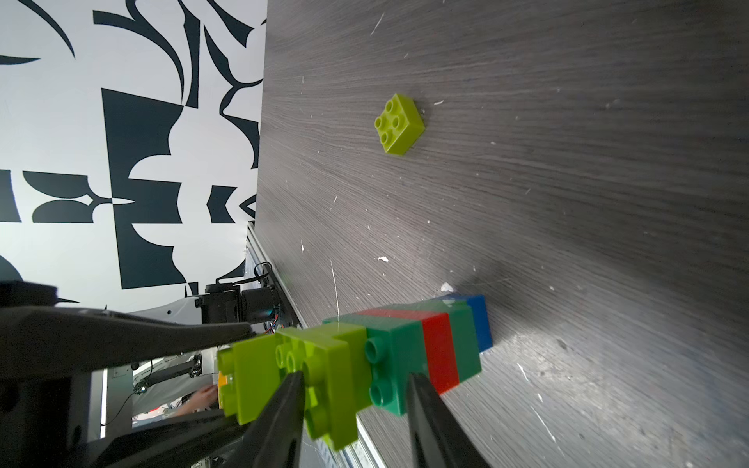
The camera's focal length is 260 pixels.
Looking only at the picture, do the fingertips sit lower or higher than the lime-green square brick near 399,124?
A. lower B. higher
A
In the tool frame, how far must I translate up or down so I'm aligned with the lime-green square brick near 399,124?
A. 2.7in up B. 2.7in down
A
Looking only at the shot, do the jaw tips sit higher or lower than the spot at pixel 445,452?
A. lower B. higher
B
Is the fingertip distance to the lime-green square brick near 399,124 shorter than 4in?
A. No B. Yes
A
